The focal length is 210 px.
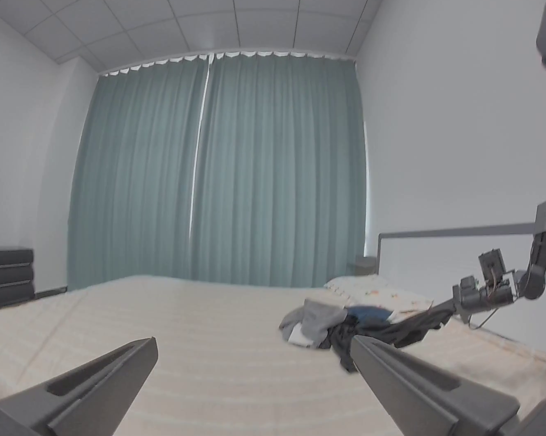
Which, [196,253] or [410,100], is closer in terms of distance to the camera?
[410,100]

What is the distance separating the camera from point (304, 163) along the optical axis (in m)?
2.047

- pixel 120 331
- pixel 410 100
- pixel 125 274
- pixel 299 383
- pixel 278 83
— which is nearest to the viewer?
pixel 299 383

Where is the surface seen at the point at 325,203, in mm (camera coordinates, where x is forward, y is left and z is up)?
(2023, -499, 138)

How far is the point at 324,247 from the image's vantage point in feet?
6.519

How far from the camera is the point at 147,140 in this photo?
201.0 centimetres

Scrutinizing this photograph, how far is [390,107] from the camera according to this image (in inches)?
61.50

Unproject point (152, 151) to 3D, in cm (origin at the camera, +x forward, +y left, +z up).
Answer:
(199.9, 124.6, 72.4)

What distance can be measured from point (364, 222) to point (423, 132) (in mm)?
1036

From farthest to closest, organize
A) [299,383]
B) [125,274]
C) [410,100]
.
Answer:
[125,274] → [410,100] → [299,383]

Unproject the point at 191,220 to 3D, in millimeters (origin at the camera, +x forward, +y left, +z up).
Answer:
(1940, 775, -18)

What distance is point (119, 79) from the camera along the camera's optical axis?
2.088 metres

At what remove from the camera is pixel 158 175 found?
1.974 m

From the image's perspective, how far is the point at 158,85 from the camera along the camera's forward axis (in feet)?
6.843

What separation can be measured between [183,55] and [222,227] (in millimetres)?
2175

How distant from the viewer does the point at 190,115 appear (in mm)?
2051

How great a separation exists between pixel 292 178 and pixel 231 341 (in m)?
1.627

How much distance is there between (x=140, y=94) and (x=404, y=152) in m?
2.762

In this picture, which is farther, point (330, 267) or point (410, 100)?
point (330, 267)

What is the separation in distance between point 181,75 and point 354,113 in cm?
198.4

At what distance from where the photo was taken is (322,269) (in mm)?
1966

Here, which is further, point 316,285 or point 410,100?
point 316,285

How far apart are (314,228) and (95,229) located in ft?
7.700
